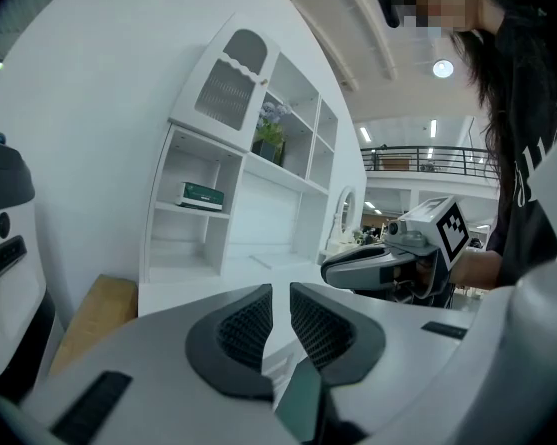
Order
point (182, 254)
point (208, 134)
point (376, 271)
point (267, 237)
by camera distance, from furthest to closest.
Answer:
1. point (267, 237)
2. point (182, 254)
3. point (208, 134)
4. point (376, 271)

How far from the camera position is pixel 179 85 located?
0.346 meters

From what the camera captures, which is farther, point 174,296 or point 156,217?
point 156,217

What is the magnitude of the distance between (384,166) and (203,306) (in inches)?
216.00

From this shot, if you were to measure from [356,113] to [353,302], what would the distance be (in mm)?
6181

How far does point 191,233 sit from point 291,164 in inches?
27.67

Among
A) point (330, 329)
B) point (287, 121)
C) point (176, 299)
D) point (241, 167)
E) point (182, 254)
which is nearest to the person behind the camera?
point (330, 329)

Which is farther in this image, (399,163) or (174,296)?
(399,163)

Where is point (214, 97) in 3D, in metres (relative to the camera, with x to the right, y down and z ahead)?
(-0.222, -0.432, 0.402)

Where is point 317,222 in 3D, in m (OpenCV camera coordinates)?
(0.287, 0.001, 1.090)

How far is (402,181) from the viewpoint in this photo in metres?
3.363

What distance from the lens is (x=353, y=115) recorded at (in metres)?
4.228

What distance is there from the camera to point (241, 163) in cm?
54.7

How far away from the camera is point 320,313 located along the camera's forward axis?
0.078 metres

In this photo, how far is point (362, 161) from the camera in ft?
7.517

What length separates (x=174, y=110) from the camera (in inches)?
12.97

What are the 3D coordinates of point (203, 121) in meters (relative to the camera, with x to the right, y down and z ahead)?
(-0.244, -0.327, 0.400)

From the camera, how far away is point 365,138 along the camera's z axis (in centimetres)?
474.2

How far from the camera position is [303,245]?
115.7cm

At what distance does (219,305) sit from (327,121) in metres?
1.379

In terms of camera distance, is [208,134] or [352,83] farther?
[352,83]

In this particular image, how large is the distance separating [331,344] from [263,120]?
2.337ft

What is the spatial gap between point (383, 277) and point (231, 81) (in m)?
0.713
